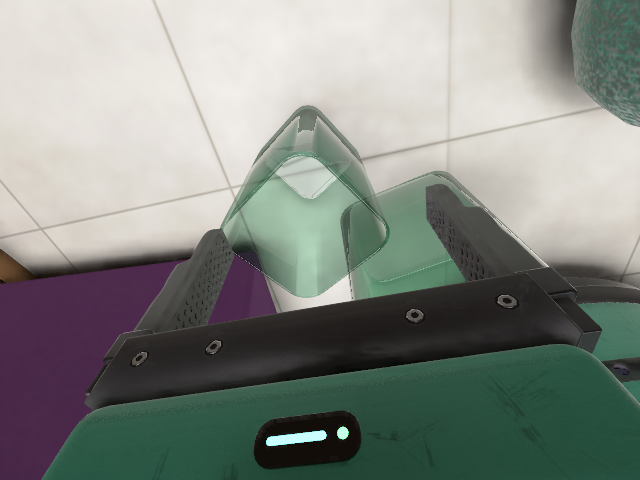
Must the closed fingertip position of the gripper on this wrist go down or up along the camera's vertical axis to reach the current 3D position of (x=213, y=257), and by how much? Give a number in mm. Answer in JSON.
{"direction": "down", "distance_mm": 18}

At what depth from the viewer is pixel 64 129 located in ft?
1.134

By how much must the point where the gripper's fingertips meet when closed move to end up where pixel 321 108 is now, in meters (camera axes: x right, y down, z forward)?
(0.000, -0.140, 0.173)

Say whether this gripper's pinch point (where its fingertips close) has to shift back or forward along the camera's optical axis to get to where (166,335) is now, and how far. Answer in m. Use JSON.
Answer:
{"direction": "back", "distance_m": 0.082}

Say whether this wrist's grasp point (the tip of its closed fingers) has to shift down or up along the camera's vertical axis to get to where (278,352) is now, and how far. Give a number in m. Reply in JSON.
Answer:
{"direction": "down", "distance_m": 0.036}

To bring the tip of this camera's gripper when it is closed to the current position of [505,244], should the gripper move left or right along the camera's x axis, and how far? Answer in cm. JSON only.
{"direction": "right", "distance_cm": 6.2}

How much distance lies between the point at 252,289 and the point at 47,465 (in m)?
0.217

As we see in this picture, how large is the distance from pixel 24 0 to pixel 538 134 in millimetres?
557

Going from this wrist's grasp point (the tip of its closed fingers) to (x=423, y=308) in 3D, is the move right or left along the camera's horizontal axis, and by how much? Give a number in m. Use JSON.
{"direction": "right", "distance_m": 0.023}

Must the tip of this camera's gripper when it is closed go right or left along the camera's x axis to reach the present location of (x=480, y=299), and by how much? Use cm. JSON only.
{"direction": "right", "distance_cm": 3.6}

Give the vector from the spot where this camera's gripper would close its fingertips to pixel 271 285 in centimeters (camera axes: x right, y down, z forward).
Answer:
(-8.0, 8.3, 31.6)

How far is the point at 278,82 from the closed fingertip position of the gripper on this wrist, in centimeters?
23.1

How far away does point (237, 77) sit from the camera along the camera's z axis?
1.048ft

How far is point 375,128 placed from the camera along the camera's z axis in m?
0.350

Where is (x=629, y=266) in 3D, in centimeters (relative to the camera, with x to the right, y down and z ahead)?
(49.0, 4.2, 47.0)

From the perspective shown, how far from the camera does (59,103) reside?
0.331 meters

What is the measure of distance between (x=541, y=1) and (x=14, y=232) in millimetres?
695

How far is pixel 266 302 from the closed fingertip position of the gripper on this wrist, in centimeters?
28.7

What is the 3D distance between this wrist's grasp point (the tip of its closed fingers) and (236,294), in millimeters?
220

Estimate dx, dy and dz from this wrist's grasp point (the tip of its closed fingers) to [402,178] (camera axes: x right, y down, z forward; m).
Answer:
(0.105, -0.070, 0.220)
